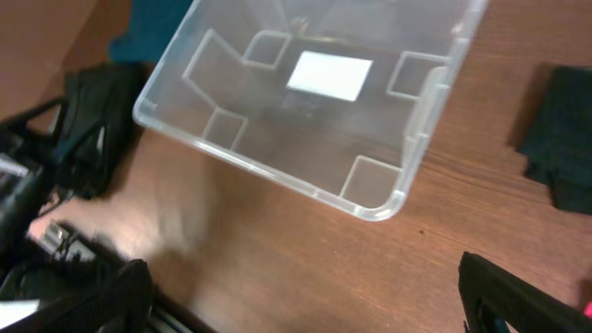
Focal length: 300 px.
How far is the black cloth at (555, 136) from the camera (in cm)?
33.8
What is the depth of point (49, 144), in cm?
40.1
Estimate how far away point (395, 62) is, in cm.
44.7
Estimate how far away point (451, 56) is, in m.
0.278
